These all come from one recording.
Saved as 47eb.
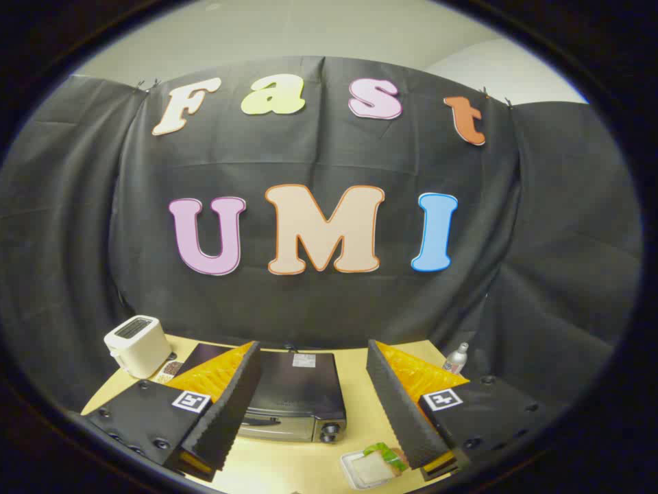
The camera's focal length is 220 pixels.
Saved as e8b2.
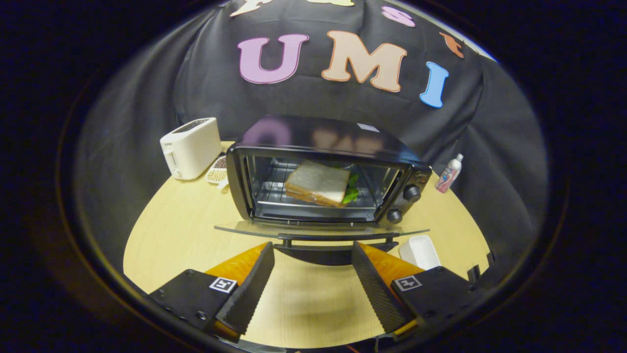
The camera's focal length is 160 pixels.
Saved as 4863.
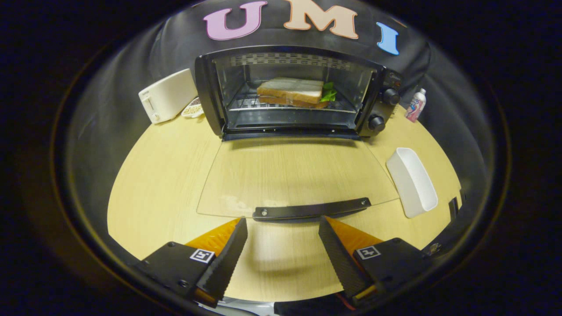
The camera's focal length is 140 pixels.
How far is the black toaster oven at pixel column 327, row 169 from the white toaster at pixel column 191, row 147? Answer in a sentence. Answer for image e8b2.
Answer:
Between the black toaster oven at pixel column 327, row 169 and the white toaster at pixel column 191, row 147, the distance is 40.7 cm.
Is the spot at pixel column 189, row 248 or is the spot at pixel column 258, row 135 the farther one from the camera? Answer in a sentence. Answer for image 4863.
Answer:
Comparing how far the spot at pixel column 189, row 248 and the spot at pixel column 258, row 135 are from the camera, the farther is the spot at pixel column 258, row 135.
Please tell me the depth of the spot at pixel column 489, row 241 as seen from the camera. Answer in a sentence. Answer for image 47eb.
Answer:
The estimated depth of the spot at pixel column 489, row 241 from the camera is 75.6 cm.
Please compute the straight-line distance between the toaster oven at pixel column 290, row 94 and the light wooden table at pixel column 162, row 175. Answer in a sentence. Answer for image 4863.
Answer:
The vector from the toaster oven at pixel column 290, row 94 to the light wooden table at pixel column 162, row 175 has a length of 30.1 cm.
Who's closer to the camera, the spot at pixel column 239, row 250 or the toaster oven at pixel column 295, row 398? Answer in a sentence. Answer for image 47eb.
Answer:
Between the spot at pixel column 239, row 250 and the toaster oven at pixel column 295, row 398, the one closer to the camera is the toaster oven at pixel column 295, row 398.
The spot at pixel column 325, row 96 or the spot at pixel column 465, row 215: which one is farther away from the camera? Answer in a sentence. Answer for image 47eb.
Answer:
Measured from the camera, the farther of the spot at pixel column 325, row 96 and the spot at pixel column 465, row 215 is the spot at pixel column 465, row 215.
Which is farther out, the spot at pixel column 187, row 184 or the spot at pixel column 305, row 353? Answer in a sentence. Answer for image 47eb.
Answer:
Measured from the camera, the farther of the spot at pixel column 187, row 184 and the spot at pixel column 305, row 353 is the spot at pixel column 187, row 184.
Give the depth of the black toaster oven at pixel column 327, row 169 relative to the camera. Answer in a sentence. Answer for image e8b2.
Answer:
The black toaster oven at pixel column 327, row 169 has a depth from the camera of 34.1 cm.
